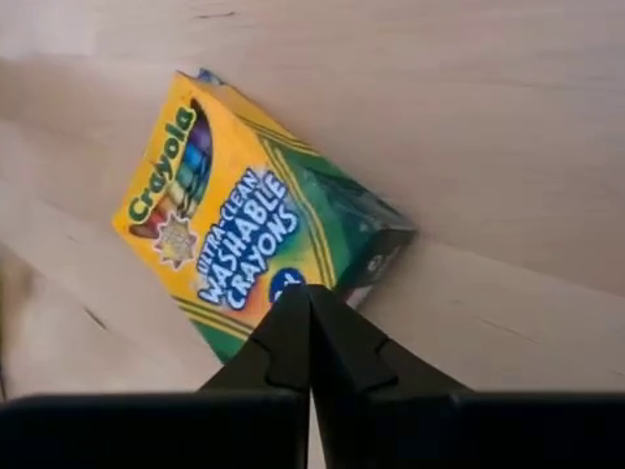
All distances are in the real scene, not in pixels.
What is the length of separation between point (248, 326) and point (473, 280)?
0.070 meters

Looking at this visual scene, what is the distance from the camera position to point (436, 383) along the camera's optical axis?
0.062 meters

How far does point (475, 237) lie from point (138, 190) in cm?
12.7

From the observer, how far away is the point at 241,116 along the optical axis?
0.478 feet

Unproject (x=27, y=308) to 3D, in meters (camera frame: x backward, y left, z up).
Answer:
(-0.277, 0.200, -0.052)

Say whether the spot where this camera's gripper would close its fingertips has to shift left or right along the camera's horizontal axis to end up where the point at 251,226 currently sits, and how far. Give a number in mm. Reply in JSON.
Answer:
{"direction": "left", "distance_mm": 19}

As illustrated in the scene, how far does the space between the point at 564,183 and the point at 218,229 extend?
10.2 cm

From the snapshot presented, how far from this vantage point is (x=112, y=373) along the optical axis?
0.222 metres

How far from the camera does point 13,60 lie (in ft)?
0.917

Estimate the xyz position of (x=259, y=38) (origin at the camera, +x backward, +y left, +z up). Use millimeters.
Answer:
(-162, 21, 76)

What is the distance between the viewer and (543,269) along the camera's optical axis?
0.115 meters

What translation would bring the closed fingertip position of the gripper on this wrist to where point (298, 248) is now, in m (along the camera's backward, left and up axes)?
(-0.016, 0.004, 0.014)

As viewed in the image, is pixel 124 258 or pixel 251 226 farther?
pixel 124 258

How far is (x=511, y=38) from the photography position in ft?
0.385

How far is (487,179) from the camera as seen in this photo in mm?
121

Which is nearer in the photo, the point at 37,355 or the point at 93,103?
the point at 93,103

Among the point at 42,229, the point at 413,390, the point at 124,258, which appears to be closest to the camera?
the point at 413,390

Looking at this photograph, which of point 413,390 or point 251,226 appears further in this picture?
point 251,226

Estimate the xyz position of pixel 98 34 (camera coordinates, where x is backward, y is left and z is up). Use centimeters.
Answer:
(-22.1, 11.9, 11.1)

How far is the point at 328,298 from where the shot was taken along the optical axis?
9.6 cm

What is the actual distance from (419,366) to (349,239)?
0.056m

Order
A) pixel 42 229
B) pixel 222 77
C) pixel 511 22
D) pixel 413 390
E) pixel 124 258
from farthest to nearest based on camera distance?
pixel 42 229, pixel 124 258, pixel 222 77, pixel 511 22, pixel 413 390

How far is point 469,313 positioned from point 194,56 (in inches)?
5.93

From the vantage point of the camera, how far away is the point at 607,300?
0.109 metres

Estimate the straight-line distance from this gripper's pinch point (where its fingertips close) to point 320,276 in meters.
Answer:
0.014

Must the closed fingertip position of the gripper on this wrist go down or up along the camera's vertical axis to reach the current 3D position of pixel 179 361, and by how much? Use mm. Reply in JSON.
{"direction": "down", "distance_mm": 42}

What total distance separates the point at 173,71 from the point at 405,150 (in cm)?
11.9
